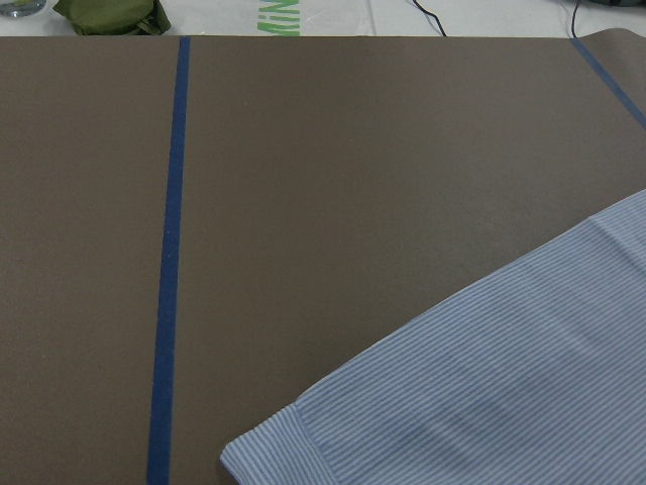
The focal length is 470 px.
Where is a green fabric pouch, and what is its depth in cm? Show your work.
Location: (93, 17)
Endpoints: (66, 17), (167, 17)
Span in pixels = 167 - 66 = 101 px
Actual span ≈ 11.7 cm
Depth = focal length · actual span / span in pixels = 470 · 11.7 / 101 = 54.4 cm
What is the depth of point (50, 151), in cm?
33.1
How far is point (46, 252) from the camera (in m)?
0.280
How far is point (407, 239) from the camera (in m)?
0.308
